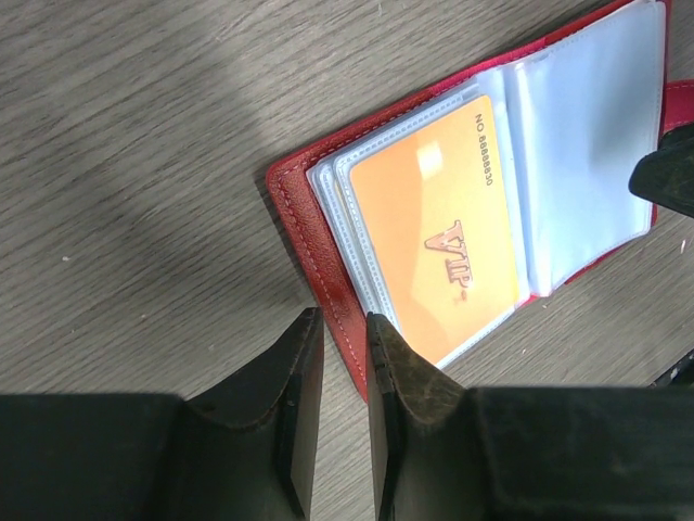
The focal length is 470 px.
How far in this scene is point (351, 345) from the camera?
0.16 metres

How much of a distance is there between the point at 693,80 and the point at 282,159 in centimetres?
16.6

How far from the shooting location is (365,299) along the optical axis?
0.15 metres

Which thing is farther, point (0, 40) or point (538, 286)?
point (538, 286)

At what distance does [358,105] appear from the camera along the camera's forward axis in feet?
0.45

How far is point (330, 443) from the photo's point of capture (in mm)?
189

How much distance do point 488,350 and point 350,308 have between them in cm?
8.5

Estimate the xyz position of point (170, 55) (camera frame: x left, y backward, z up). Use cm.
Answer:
(4.2, -11.2, 4.9)

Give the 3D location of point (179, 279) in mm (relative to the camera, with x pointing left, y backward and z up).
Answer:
(48, -135, -5)

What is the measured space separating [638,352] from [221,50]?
0.908ft

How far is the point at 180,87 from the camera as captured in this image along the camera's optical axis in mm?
116

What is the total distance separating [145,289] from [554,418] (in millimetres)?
122

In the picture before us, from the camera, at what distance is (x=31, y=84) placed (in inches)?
4.05

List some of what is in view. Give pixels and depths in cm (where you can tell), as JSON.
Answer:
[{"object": "empty clear sleeve", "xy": [585, 152]}, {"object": "card holder", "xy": [308, 233], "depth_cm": 14.0}, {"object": "credit card", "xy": [438, 244], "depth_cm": 15.3}]

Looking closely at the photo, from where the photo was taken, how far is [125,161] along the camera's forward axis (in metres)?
0.12

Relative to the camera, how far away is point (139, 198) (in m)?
0.12

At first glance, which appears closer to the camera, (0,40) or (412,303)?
(0,40)

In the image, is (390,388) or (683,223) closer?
(390,388)
